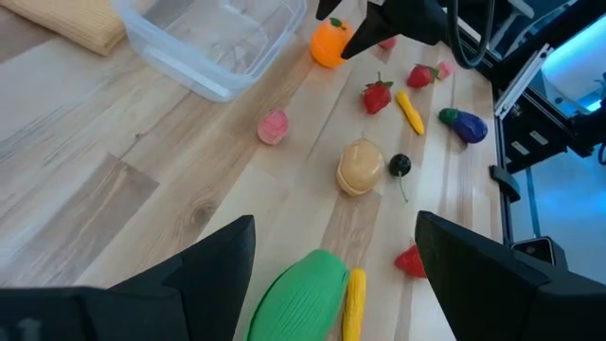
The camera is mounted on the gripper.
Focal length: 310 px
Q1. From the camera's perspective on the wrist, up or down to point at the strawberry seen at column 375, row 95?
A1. Up

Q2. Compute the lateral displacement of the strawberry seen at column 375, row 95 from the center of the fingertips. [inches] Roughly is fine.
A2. Right: 3 inches

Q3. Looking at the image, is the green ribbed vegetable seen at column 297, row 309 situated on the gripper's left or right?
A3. Left

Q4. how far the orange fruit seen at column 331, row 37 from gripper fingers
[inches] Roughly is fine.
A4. 12 inches

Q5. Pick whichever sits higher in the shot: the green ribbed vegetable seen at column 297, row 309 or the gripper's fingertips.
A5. The gripper's fingertips

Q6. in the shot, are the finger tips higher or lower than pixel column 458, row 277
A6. Higher

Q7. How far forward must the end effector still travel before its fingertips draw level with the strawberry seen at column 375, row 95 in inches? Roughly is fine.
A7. 11 inches

